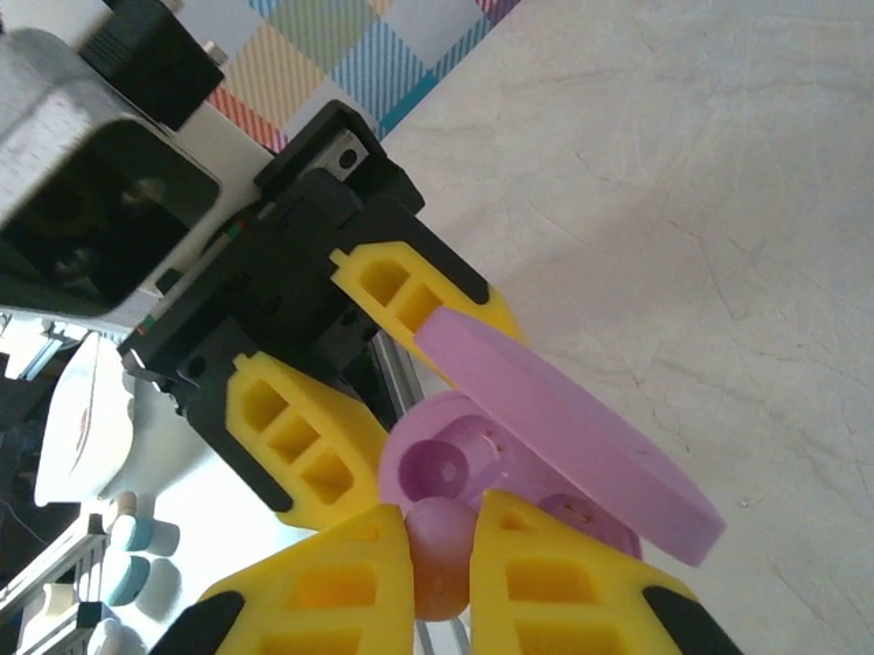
If I'm looking through this camera, how far away is the lid @ column 578, row 435 in inches?
2.9
Need the lid @ column 578, row 435's length. (Unit: inches)
2.1
